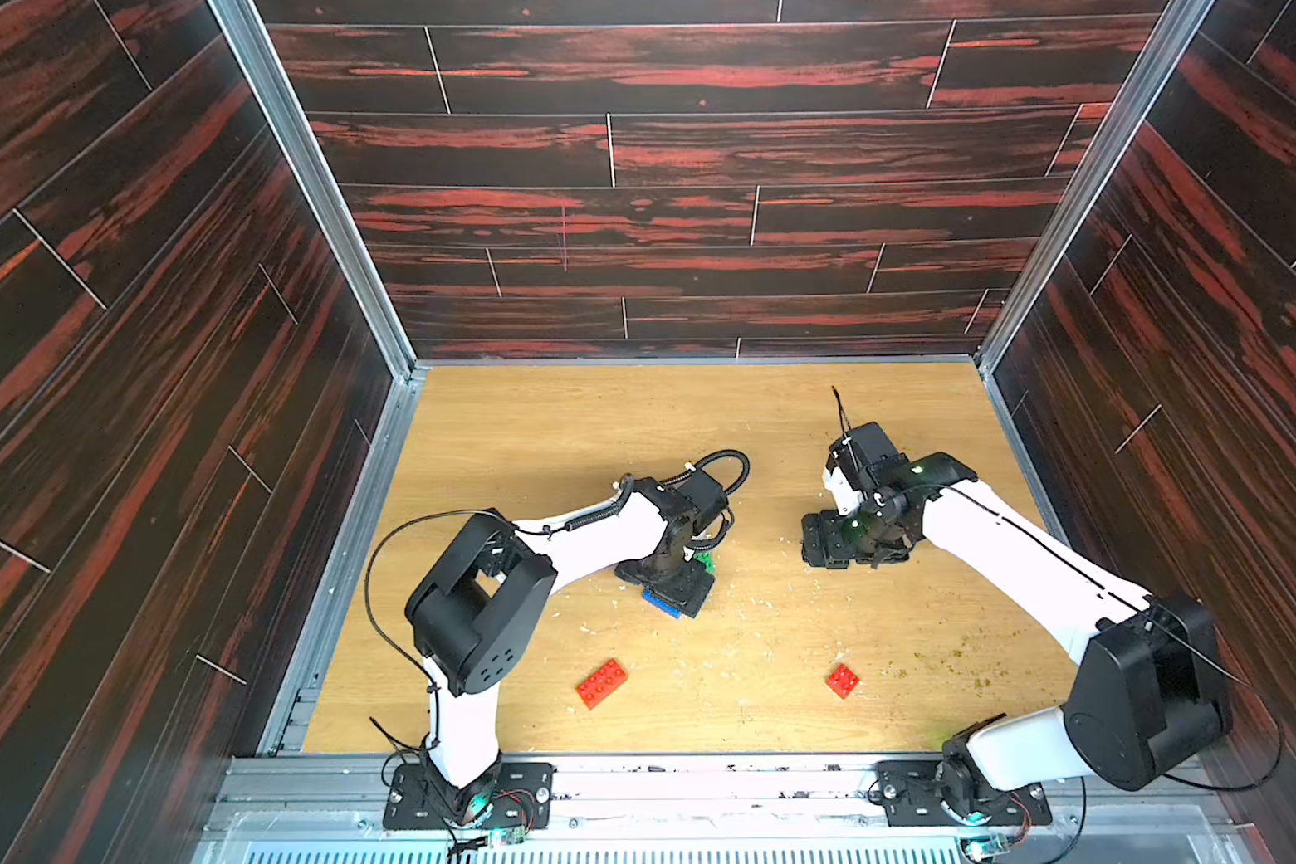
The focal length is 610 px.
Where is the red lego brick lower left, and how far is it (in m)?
(605, 681), 0.829 m
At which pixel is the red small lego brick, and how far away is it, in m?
(843, 681), 0.826 m
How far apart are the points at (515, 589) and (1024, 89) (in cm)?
93.5
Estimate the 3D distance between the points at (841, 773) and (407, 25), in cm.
111.4
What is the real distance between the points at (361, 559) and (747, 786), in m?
0.667
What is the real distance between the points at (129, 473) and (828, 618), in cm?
87.3
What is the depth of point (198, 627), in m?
0.723
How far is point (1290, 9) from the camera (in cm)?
65.4
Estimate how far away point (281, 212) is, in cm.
88.9
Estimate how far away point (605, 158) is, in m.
0.913
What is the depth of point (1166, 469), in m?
0.811
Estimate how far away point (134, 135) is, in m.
0.637
